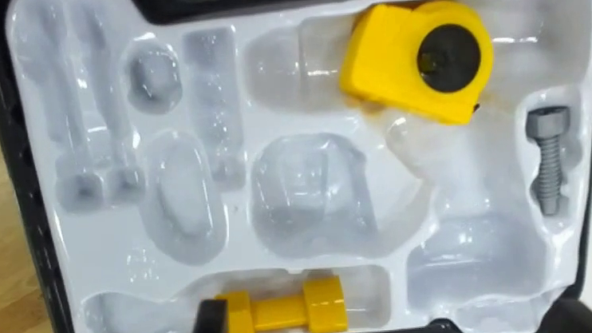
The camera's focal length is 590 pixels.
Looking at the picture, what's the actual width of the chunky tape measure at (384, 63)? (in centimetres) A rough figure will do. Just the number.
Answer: 7
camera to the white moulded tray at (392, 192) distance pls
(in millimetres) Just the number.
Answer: 306
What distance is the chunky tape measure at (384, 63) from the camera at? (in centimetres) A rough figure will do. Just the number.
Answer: 27
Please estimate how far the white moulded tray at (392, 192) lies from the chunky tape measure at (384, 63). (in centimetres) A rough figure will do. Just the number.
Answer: 7
